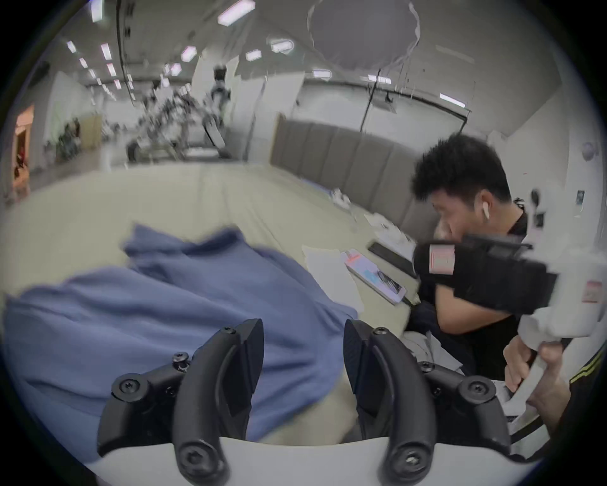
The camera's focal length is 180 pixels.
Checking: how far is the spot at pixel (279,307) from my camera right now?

213 millimeters

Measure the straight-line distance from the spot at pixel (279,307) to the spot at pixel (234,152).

4122 millimeters

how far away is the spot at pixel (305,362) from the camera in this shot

170 millimeters

